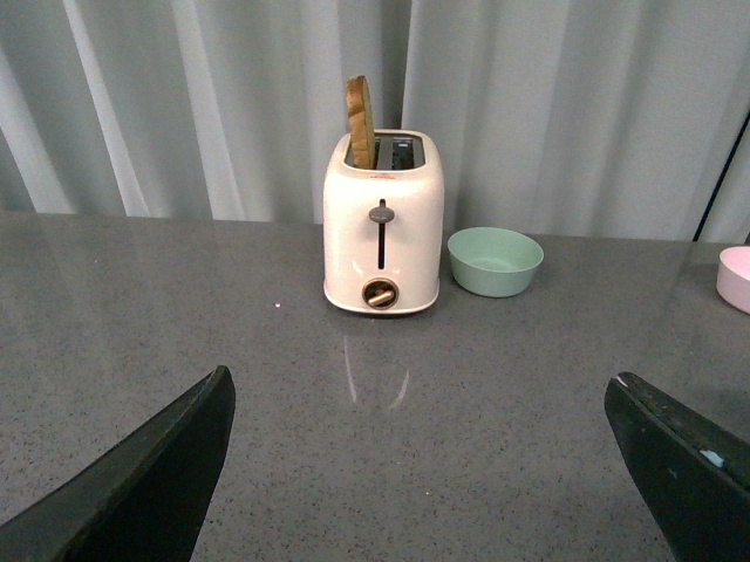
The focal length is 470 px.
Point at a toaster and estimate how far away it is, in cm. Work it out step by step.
Location: (383, 210)
Edges: (324, 222), (442, 222)
Apparent span = 442 - 324 = 118 px
Actual span ≈ 12.3 cm
Distance from the camera = focal length * actual span / apparent span = 470 * 12.3 / 118 = 49.0 cm
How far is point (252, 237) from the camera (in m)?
0.736
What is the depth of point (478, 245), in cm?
64.6
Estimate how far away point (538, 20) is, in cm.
58.1
